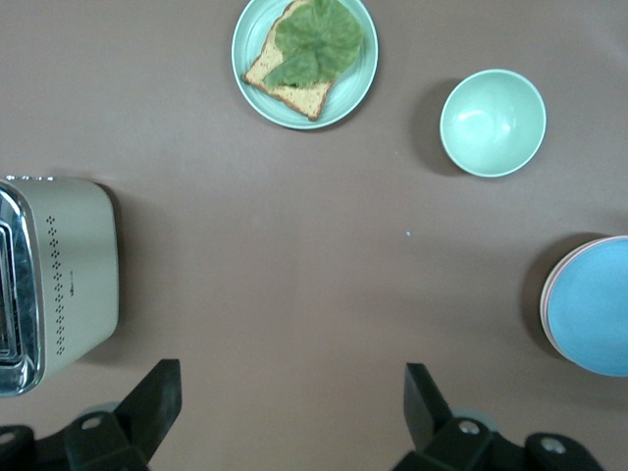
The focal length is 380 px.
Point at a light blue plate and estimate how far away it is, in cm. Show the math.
Location: (587, 306)
Endpoints: (587, 248), (587, 369)
Size in pixels = 369 - 248 = 121 px
Actual size ≈ 17.6 cm
Depth = focal length · actual size / size in pixels = 380 · 17.6 / 121 = 55.3 cm
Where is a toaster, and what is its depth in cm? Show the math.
Location: (57, 225)
Endpoints: (59, 178), (59, 369)
Size in pixels = 369 - 178 = 191 px
Actual size ≈ 24.2 cm
Depth = focal length · actual size / size in pixels = 380 · 24.2 / 191 = 48.1 cm
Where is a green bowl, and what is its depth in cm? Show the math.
Location: (494, 118)
Endpoints: (493, 70), (493, 177)
Size in pixels = 177 - 70 = 107 px
Actual size ≈ 13.6 cm
Depth = focal length · actual size / size in pixels = 380 · 13.6 / 107 = 48.3 cm
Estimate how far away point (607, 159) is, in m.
0.53
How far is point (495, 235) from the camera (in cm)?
55.3
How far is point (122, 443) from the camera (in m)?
0.09
